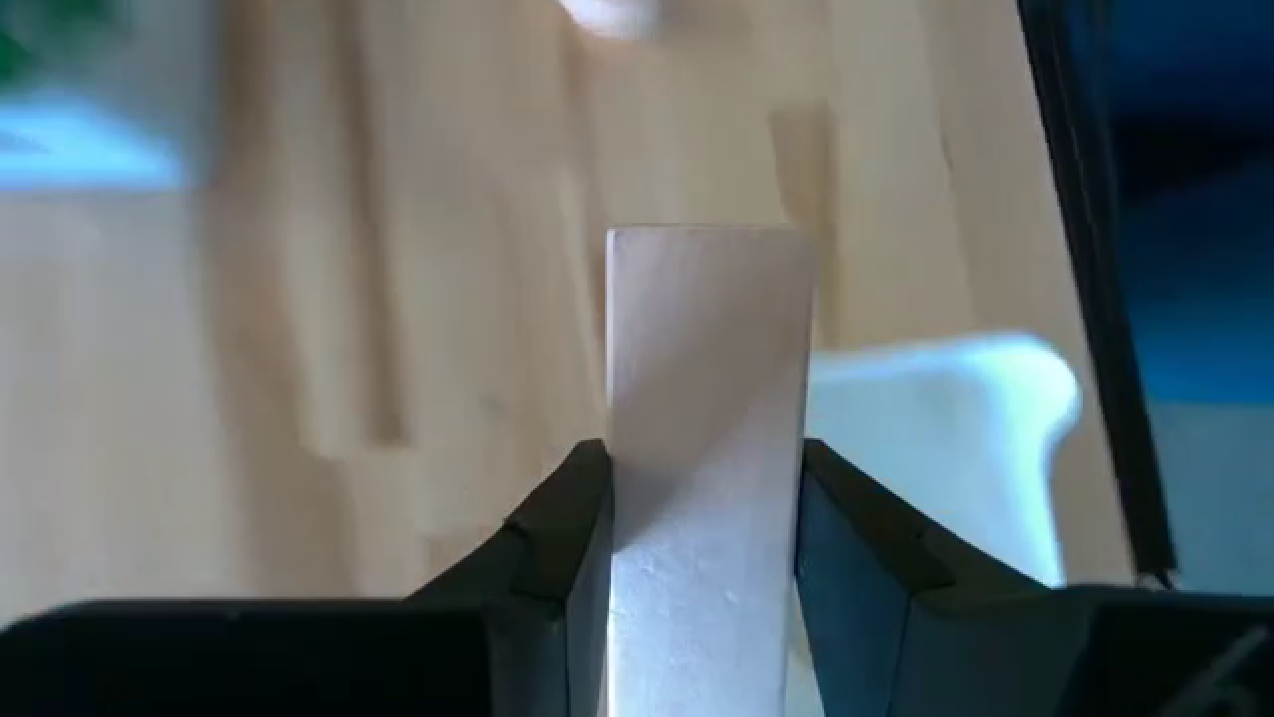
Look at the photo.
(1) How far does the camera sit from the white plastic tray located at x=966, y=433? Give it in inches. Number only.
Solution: 12
